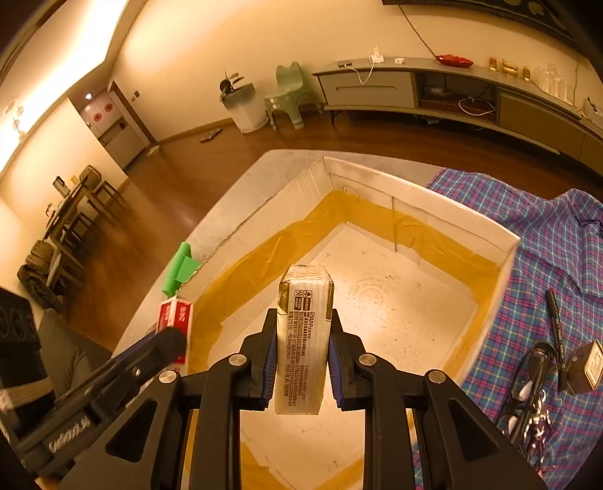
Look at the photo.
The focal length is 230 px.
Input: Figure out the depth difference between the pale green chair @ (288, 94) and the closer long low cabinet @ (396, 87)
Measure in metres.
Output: Just about 0.48 m.
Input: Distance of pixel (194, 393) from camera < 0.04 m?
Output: No.
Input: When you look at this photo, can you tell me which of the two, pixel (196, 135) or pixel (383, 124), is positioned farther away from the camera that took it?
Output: That would be pixel (196, 135).
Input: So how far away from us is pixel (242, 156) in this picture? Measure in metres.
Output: Pixel (242, 156) sits about 1.71 m away.
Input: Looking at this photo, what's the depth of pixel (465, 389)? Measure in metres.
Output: 0.17 m or so.
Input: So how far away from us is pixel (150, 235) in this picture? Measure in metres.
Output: 1.57 m.
